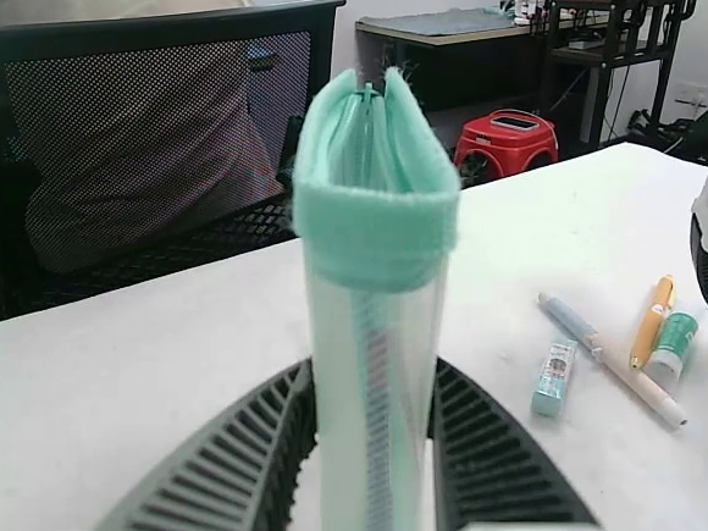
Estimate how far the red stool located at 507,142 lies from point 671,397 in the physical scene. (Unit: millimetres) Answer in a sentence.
The vector from point 671,397 to the red stool located at 507,142 has a length of 2111 mm.
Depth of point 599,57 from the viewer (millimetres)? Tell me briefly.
The camera's distance to point 599,57 comes out to 2215 mm.
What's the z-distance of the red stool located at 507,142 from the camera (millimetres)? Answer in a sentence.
In camera coordinates, the red stool located at 507,142 has a depth of 2310 mm.
